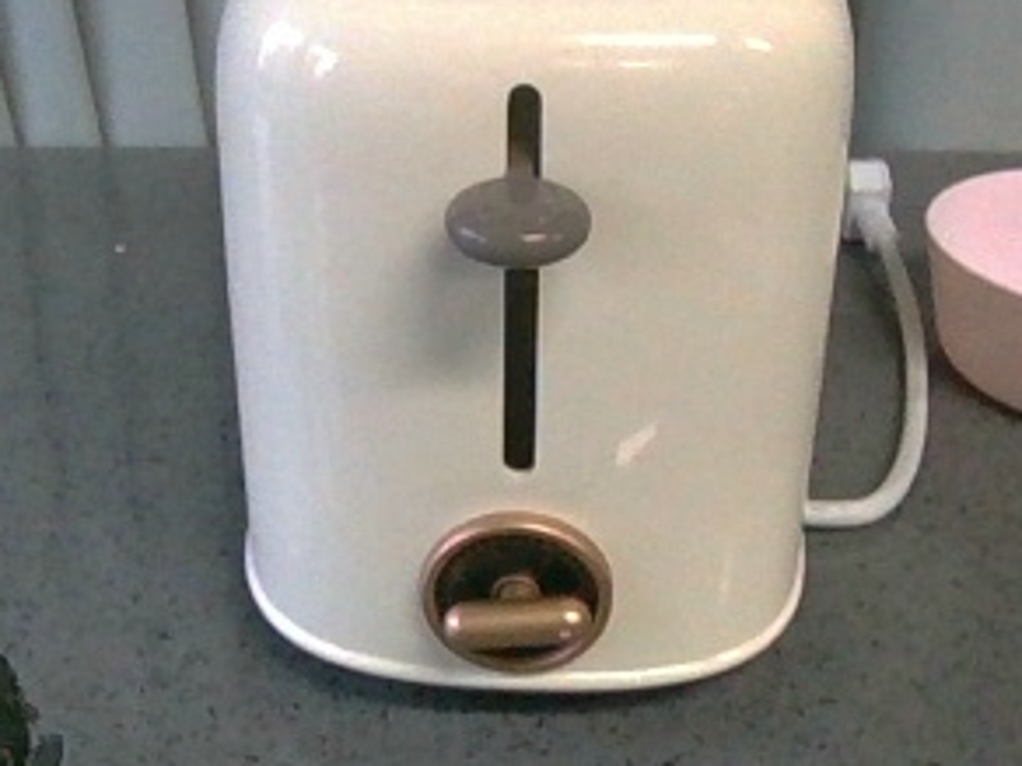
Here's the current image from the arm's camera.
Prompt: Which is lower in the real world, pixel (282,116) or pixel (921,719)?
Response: Pixel (921,719)

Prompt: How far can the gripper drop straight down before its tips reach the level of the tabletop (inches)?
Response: 6 inches

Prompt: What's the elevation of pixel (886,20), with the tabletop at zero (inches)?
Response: 2 inches

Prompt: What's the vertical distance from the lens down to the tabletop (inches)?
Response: 9 inches

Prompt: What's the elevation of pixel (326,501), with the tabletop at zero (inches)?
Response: 2 inches

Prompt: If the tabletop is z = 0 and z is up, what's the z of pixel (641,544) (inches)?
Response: 2 inches

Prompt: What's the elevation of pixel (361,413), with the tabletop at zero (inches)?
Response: 3 inches

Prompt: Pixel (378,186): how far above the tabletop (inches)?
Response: 5 inches

